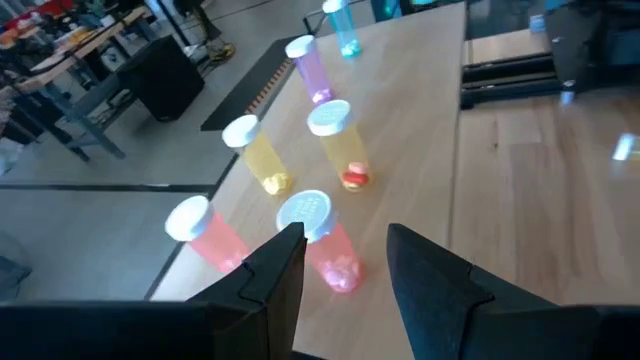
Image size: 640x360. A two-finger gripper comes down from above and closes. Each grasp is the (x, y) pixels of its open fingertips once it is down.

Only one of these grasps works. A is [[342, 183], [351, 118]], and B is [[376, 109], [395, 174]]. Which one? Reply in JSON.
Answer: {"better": "A", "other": "slips"}

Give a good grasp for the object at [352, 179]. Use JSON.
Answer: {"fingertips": [[306, 160], [384, 136]]}

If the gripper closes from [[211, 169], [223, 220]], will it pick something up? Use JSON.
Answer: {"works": false, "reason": "misses"}

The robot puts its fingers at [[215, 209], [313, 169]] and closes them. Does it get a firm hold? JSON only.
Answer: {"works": false, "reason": "misses"}

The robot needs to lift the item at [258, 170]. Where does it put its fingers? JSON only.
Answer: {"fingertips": [[218, 174], [304, 139]]}

